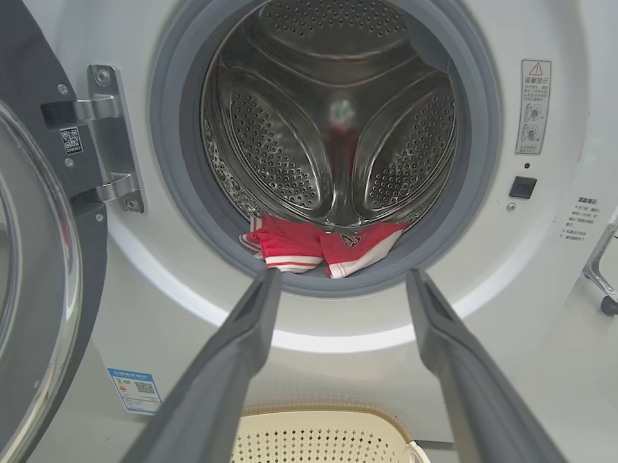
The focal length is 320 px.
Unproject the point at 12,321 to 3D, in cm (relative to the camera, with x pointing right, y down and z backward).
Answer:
(-20.2, 6.1, -22.9)

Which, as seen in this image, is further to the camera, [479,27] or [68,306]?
[479,27]

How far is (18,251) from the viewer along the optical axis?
231 mm

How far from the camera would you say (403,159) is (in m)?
0.62

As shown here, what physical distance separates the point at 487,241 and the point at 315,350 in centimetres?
24.1

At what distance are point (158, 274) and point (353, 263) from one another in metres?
0.23

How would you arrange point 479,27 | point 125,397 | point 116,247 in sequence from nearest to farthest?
point 479,27
point 116,247
point 125,397

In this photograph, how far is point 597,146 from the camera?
241 millimetres

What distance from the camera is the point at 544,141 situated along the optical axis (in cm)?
26.2

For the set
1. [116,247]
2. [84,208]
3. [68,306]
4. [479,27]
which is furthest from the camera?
[116,247]

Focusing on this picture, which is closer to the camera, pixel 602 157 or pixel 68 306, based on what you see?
pixel 68 306

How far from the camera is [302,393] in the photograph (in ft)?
1.41

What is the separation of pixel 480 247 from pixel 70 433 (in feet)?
2.20

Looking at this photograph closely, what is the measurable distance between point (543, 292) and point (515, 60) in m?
0.24

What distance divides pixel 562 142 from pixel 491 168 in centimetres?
6.3

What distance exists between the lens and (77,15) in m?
0.28

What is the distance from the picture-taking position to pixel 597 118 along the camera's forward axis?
0.23 metres

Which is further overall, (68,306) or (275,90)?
(275,90)

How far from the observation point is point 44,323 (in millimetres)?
215

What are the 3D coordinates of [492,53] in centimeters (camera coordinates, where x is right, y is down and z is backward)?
(14.8, -14.5, -24.2)

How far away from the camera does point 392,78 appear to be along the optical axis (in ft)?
1.77

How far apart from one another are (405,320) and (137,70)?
374 millimetres

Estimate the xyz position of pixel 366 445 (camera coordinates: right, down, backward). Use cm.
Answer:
(8.1, 30.4, -42.3)
